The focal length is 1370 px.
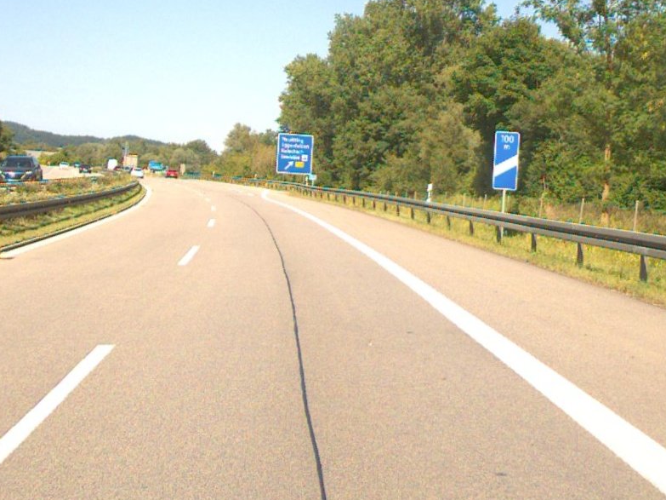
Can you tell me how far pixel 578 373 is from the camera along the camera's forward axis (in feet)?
35.1

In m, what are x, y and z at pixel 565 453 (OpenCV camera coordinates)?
(1.27, 1.06, 7.60)

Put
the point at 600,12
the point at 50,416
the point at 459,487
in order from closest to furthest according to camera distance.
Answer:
the point at 459,487 → the point at 50,416 → the point at 600,12

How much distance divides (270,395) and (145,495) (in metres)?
2.97

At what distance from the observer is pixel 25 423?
8511 millimetres

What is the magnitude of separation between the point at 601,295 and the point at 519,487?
35.7 ft

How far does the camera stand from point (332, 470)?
7080mm

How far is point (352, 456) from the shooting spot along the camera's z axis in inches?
299

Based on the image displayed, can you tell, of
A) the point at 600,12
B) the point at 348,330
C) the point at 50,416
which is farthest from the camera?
the point at 600,12

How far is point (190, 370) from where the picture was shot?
10.8 metres

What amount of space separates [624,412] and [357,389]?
1958 millimetres

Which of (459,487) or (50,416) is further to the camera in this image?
(50,416)

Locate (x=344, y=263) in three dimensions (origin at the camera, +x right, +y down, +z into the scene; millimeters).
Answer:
(208, 218, 24158)

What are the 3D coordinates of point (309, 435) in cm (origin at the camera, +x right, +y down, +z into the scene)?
(-14, 103, 811)

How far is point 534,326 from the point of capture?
46.1ft

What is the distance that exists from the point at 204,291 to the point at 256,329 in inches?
179

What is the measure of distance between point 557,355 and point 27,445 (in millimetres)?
5317

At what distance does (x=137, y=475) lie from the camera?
7.08m

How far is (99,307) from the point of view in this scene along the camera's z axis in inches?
633

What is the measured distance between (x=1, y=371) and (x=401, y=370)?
3138 mm

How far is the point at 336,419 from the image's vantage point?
8.71 meters

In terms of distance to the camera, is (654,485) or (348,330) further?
(348,330)

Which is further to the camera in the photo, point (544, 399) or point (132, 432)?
point (544, 399)
